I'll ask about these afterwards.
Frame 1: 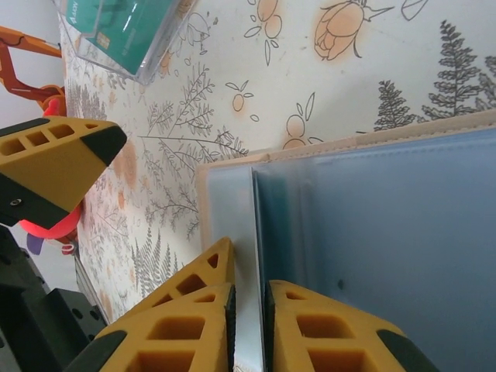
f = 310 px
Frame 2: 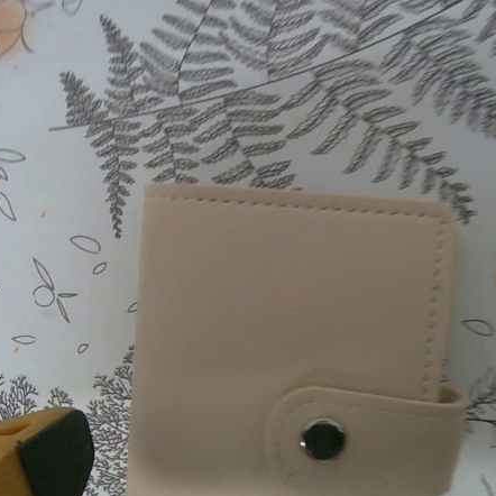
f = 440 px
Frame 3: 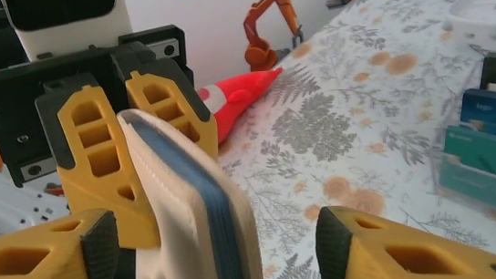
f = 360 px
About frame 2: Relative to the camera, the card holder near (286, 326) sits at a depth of nine centimetres.
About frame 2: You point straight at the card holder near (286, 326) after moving one centimetre left and two centimetres up.
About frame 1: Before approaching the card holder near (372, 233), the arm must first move four centimetres right and two centimetres up.
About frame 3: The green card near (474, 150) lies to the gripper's right.
